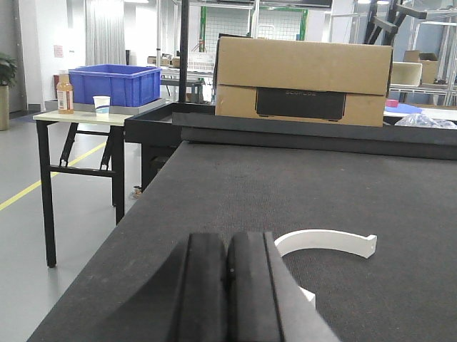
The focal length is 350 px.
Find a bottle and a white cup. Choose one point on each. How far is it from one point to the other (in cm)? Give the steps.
Bottle: at (64, 85), depth ≈ 144.9 cm
White cup: at (101, 101), depth ≈ 146.3 cm
Difference across the image ≈ 15.5 cm
Depth difference = 146.3 − 144.9 = 1.4 cm
Total distance = √(difference across the image² + depth difference²) = √(15.5² + 1.4²) = 15.6 cm
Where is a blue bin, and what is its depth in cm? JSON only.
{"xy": [132, 85], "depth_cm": 153.7}
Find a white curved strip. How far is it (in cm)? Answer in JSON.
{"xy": [343, 241], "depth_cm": 46.2}
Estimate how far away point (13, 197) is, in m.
2.248
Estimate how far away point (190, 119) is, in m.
0.964
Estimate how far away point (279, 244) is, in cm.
43.9
